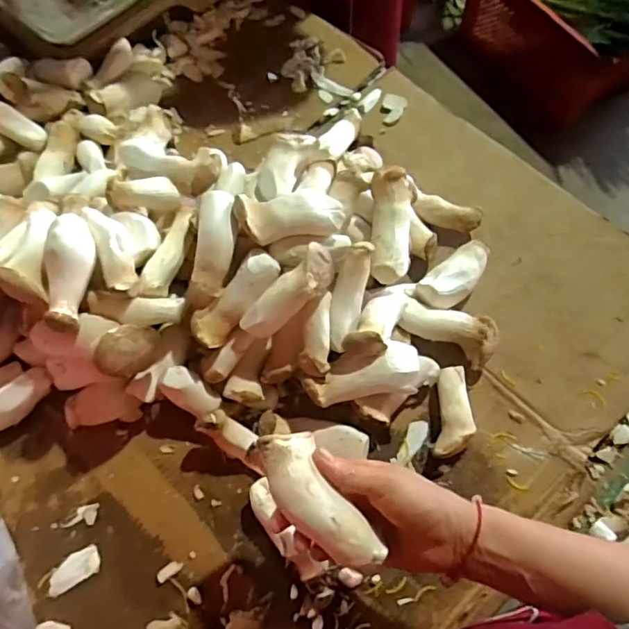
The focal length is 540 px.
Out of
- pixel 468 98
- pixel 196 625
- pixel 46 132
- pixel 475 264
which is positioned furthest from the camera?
pixel 468 98

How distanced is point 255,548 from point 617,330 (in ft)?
1.455

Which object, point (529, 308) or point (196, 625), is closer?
point (196, 625)

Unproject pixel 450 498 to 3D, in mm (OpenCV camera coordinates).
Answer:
(98, 132, 389)

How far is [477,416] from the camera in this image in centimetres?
55.5

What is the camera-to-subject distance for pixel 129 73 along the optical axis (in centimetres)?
69.9

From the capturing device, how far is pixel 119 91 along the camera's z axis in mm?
668

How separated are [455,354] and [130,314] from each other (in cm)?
33.5

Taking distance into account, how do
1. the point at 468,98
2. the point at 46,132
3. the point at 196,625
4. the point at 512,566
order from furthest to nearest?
the point at 468,98 → the point at 46,132 → the point at 196,625 → the point at 512,566

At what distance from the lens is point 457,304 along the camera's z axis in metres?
0.596

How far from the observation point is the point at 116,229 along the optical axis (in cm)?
51.2

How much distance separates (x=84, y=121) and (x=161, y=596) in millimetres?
530

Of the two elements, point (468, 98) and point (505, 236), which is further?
point (468, 98)

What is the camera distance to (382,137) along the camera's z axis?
0.695m

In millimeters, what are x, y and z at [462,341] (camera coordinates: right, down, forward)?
(155, 28, 564)

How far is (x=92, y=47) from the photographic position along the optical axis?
26.58 inches

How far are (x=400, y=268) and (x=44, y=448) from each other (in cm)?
40.7

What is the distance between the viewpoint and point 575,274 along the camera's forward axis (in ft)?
1.949

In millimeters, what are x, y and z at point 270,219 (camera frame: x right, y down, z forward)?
(-41, -87, 499)

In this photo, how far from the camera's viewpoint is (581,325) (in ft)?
1.910

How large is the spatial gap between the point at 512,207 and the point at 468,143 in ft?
0.326

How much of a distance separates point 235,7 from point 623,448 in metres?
0.765

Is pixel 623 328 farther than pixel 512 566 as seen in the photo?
Yes
